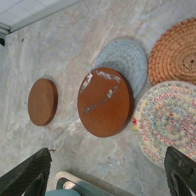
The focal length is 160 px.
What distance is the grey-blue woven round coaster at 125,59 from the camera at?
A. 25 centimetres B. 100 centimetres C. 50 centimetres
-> A.
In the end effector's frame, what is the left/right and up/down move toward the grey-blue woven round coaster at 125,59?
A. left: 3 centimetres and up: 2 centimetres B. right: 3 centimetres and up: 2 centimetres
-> B.
